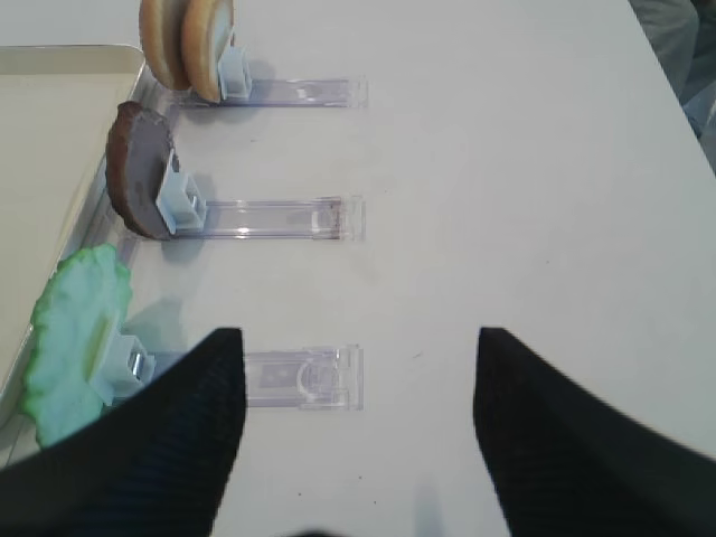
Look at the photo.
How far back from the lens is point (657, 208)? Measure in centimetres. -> approx. 40.5 centimetres
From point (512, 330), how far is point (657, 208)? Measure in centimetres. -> approx. 15.6 centimetres
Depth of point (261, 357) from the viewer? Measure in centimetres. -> approx. 34.4 centimetres
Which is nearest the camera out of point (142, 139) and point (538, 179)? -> point (142, 139)
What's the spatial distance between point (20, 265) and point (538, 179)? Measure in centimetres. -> approx. 38.7 centimetres
